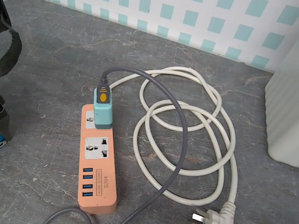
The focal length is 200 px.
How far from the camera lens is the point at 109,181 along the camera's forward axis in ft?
0.833

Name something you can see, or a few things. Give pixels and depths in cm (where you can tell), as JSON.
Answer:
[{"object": "teal charger", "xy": [103, 112], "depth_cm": 27.3}, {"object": "orange power strip", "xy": [98, 190], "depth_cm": 24.4}, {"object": "gray cable", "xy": [184, 133]}]

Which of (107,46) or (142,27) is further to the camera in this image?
(142,27)

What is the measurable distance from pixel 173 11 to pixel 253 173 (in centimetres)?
39.8

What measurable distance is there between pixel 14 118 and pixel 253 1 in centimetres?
52.4

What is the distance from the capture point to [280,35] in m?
0.506

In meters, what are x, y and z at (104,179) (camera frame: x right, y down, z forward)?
(-0.060, 0.083, 0.254)

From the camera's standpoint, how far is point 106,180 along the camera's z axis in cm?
25.5

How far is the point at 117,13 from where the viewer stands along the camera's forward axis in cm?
59.9

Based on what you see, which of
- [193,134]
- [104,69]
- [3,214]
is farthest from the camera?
[104,69]

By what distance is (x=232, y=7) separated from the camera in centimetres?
50.6

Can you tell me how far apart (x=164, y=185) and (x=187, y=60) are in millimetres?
327

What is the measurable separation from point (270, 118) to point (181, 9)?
316 mm

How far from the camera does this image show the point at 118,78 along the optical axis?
42.7cm

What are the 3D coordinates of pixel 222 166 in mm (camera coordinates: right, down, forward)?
(105, 78, 321)

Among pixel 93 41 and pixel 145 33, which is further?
pixel 145 33

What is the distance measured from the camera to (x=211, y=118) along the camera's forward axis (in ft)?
1.219

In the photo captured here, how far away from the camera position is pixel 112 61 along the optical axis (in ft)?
1.515
